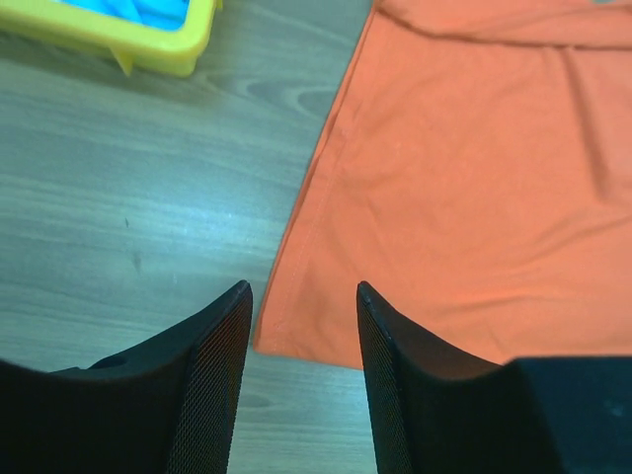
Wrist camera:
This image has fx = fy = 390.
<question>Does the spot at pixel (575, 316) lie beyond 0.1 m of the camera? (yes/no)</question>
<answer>Yes</answer>
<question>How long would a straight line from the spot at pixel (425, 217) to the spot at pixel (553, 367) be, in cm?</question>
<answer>Close to 26.5 cm.</answer>
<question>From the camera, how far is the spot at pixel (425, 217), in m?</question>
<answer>Around 0.289 m.</answer>
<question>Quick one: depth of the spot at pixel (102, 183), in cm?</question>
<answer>It's 24.7 cm away.</answer>
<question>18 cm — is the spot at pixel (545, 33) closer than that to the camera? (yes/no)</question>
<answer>No</answer>
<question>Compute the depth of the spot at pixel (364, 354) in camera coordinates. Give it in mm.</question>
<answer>The camera is 126 mm from the spot at pixel (364, 354).</answer>
